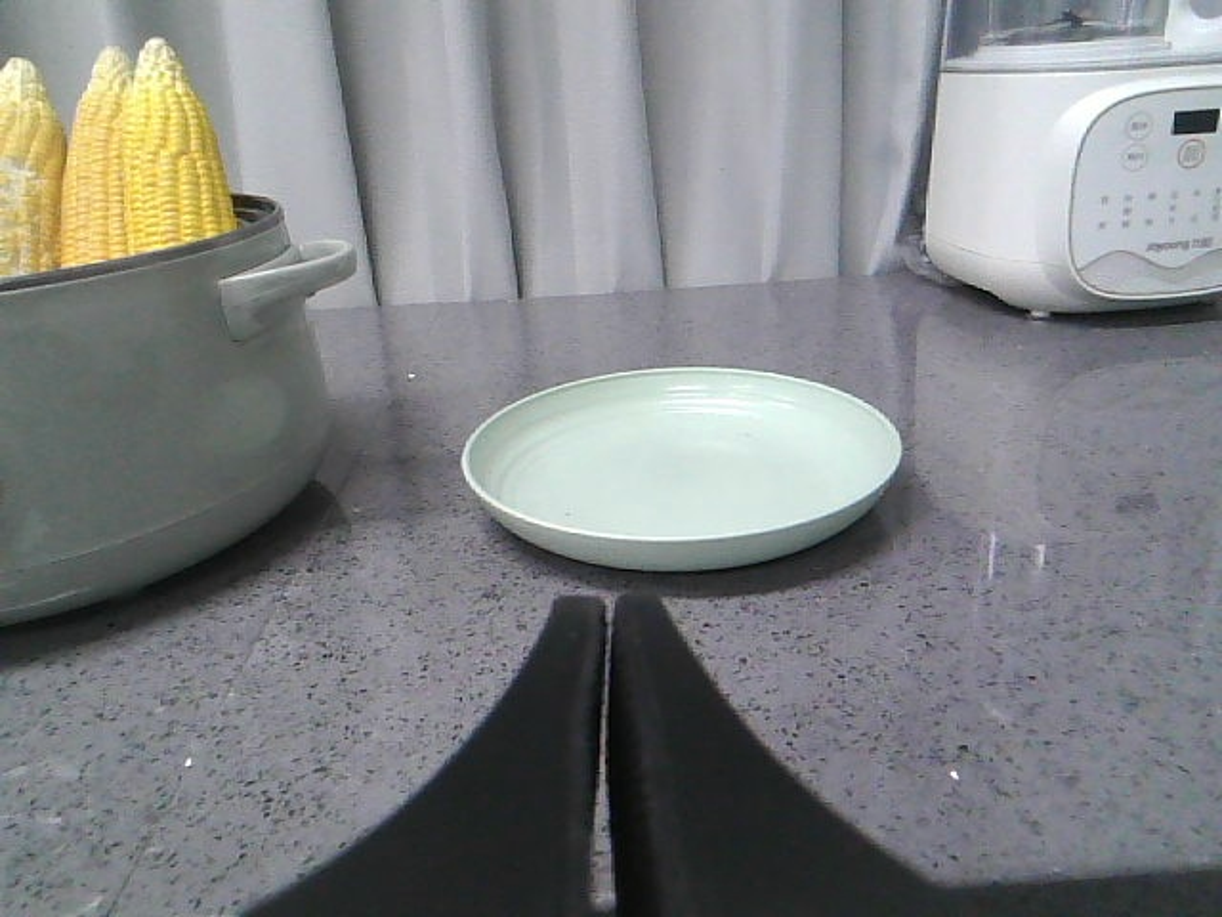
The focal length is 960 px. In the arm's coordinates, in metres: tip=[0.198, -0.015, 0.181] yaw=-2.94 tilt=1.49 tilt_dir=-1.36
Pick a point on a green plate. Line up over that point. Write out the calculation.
Green plate: pixel (682, 465)
Spot straight below the gripper: below the picture
Offset right in the picture ≈ 0.028 m
Offset up in the picture ≈ 0.314 m
Picture right, in the arm's axes = (cos(yaw), sin(yaw)) = (cos(-2.94), sin(-2.94)) = (-0.980, -0.200)
Picture up, in the arm's axes = (-sin(yaw), cos(yaw)) = (0.200, -0.980)
Move = offset right × picture right + offset up × picture up = 0.028 × (-0.980, -0.200) + 0.314 × (0.200, -0.980) = (0.035, -0.313) m
New position = tip + move = (0.198, -0.015) + (0.035, -0.313) = (0.233, -0.328) m
Distance to move = √(0.035² + (-0.313)²) = 0.315 m
Already lined up (within 0.02 m)? 0.315 ≥ 0.02, so no
